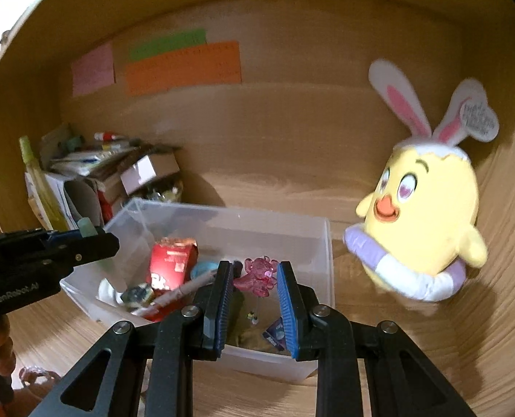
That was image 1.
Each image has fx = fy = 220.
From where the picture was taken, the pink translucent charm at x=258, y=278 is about 12.7 centimetres away.
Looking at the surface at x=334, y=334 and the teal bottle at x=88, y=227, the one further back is the teal bottle at x=88, y=227.
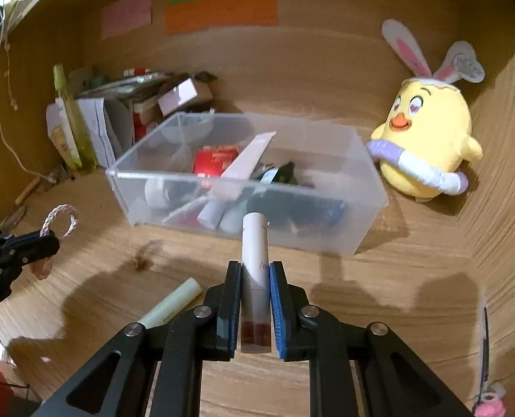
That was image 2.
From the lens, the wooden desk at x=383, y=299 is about 16.9 centimetres away.
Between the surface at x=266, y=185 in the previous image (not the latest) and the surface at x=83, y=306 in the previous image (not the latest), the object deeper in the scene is the surface at x=266, y=185 in the previous image (not the latest).
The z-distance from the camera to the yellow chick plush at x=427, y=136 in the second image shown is 20.1 centimetres.
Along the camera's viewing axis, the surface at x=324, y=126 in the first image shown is 28.0 centimetres out.
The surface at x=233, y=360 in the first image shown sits 14.4 centimetres from the camera.
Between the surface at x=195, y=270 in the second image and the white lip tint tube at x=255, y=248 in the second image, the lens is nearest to the white lip tint tube at x=255, y=248 in the second image.
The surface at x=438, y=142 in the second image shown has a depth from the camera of 19.4 centimetres.
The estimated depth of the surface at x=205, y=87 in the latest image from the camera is 34.9 centimetres.
